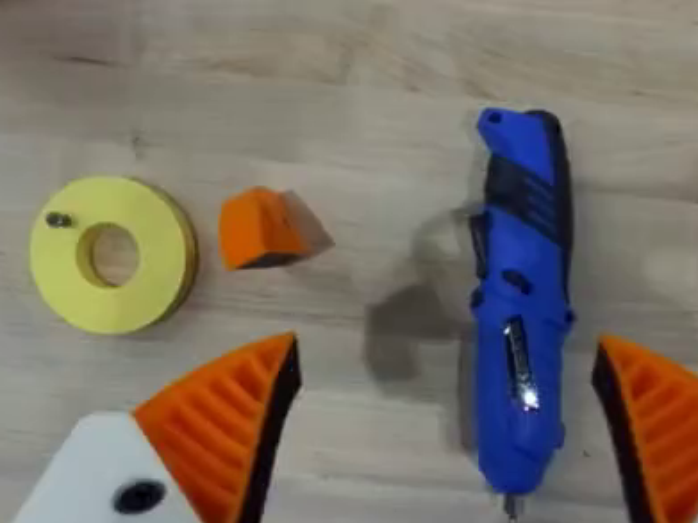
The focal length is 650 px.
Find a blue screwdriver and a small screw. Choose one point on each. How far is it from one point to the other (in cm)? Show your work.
Blue screwdriver: pixel (520, 306), depth ≈ 33.9 cm
Small screw: pixel (61, 222), depth ≈ 36.4 cm
Difference across the image ≈ 25.7 cm
Depth difference = 36.4 - 33.9 = 2.5 cm
Total distance = √(difference across the image² + depth difference²) = √(25.7² + 2.5²) = 25.8 cm
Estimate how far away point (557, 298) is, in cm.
34.4
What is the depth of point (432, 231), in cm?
37.8
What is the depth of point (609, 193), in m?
0.373
